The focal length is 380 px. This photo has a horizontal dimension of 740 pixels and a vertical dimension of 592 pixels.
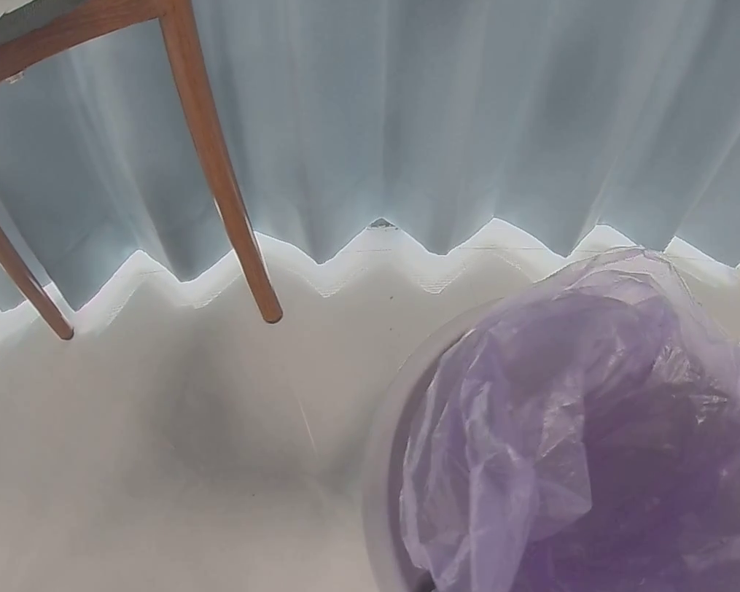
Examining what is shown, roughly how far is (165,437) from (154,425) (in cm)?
2.6

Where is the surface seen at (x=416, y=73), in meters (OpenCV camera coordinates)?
(0.047, -0.275, 0.444)

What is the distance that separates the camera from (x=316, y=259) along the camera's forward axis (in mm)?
565

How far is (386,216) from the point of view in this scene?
2.037ft

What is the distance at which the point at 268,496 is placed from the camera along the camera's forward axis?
37.0cm

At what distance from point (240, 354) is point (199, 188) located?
230 mm

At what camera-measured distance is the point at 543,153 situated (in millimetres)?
519

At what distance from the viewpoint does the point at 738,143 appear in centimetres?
44.9

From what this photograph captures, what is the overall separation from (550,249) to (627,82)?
0.284 m

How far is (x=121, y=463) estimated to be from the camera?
16.01 inches

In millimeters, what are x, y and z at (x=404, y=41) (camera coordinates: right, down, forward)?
(29, -315, 437)

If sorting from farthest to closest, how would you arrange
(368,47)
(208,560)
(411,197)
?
(411,197), (368,47), (208,560)

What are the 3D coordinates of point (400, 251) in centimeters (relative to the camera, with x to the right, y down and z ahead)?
(5.0, -7.4, 63.9)

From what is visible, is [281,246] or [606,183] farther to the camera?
[281,246]

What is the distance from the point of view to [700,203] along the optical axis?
0.550 meters

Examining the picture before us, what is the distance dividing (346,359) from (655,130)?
0.606 meters

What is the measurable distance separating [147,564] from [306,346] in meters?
0.326

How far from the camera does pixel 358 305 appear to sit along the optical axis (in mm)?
555

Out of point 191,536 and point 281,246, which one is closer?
point 191,536

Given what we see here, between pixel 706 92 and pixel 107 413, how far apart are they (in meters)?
0.964

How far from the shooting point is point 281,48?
15.07 inches

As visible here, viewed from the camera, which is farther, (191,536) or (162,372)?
(162,372)

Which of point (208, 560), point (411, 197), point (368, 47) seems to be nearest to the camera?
point (208, 560)
